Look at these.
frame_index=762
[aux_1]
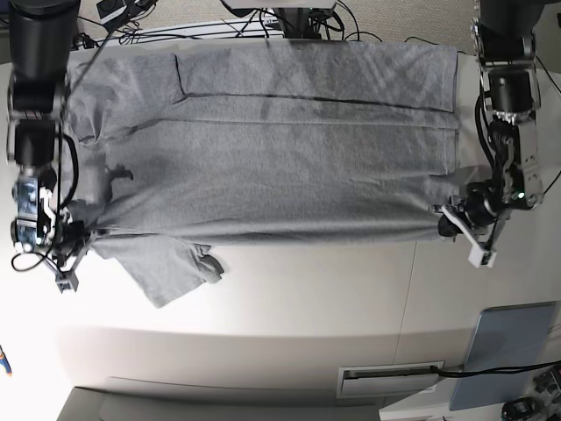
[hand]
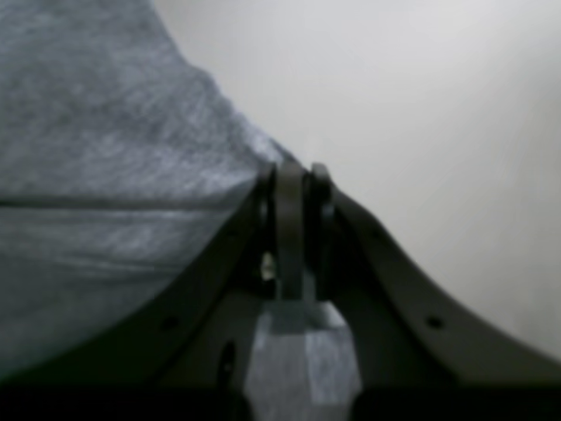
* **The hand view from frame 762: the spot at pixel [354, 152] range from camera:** 15cm
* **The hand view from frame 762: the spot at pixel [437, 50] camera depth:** 15cm
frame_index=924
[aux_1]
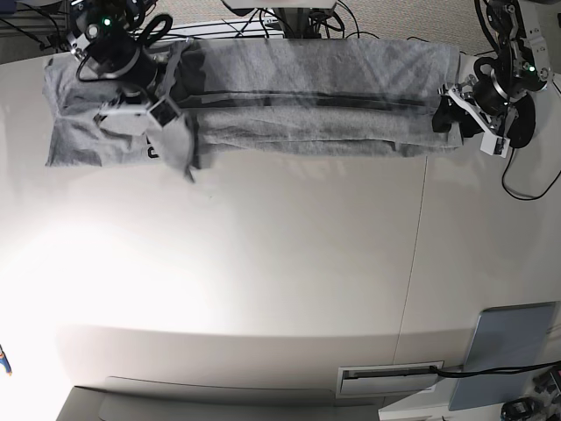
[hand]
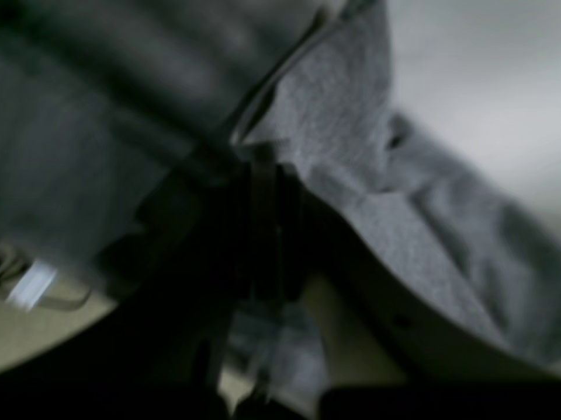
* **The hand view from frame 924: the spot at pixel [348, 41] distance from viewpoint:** 18cm
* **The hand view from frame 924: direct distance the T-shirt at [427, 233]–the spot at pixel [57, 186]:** 22cm
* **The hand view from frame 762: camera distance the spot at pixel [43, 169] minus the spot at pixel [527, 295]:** -5cm
